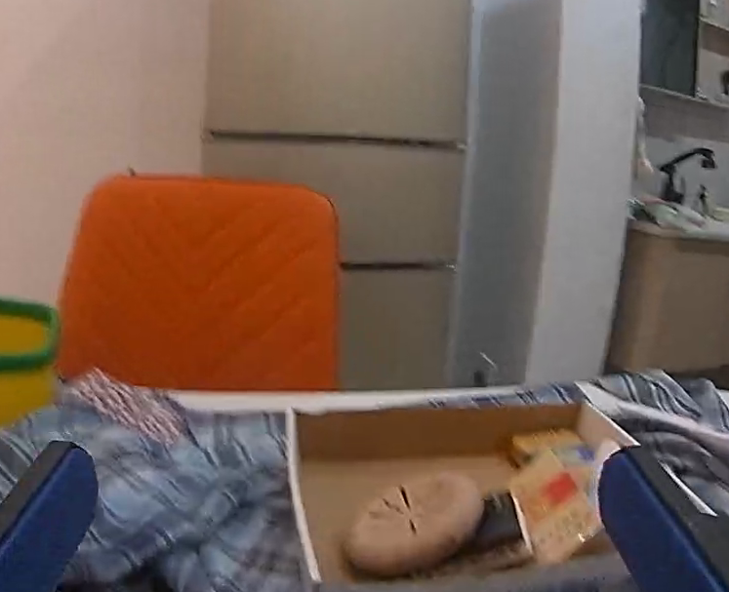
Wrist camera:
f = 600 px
Between the point at (692,103) and the point at (490,537), the more distant from the lens is the point at (692,103).
From where the picture was taken, the point at (244,30) is about 1016 mm away.
The camera is separated from the point at (419,296) by 1236 mm.
Taking depth into account, the point at (244,30) and the point at (490,537) are 993 mm apart.
The z-distance from the camera to the point at (546,445) is 433 mm.
The distance from the camera to the point at (239,138) comes out to 1068 mm.
